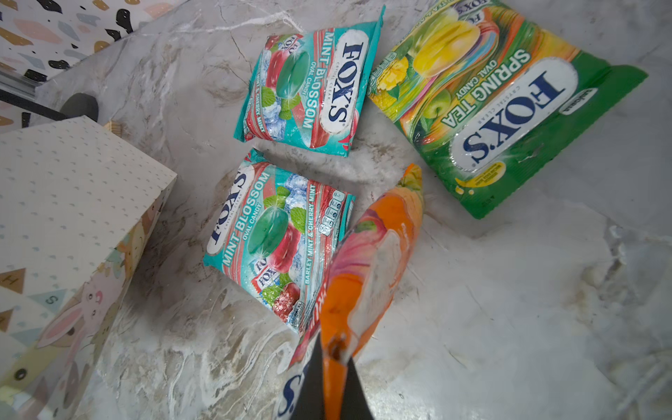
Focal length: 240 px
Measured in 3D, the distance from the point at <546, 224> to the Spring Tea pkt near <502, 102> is 0.093 m.
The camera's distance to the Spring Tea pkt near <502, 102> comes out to 0.179 m.
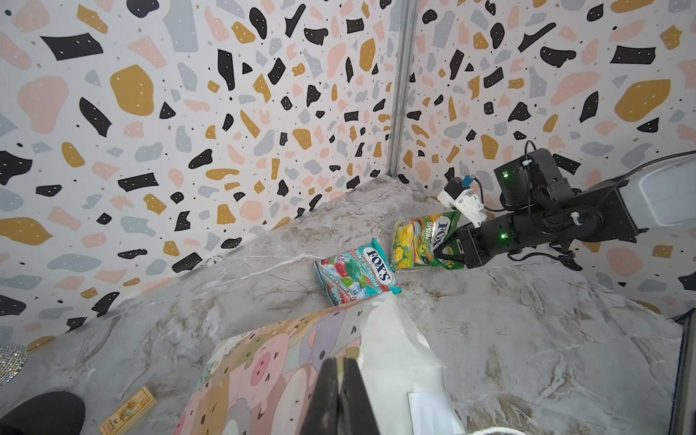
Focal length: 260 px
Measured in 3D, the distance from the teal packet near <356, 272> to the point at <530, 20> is 0.579 m.
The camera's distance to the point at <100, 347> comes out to 0.416 m.
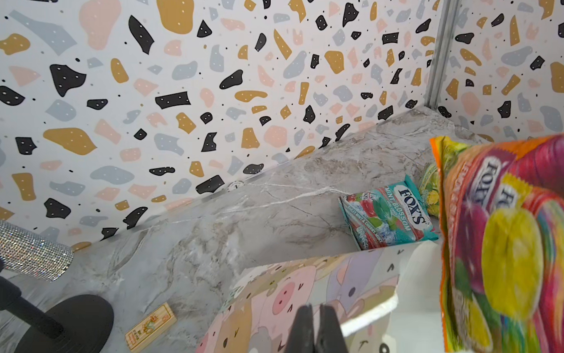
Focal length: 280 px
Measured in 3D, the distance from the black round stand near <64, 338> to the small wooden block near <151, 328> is 0.114 m.
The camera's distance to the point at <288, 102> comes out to 0.613 m.
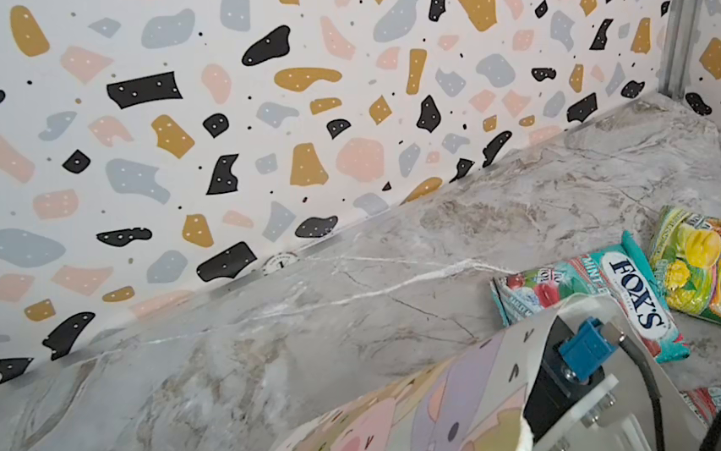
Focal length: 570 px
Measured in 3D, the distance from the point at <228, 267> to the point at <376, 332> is 0.197 m.
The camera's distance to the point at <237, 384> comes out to 0.536 m.
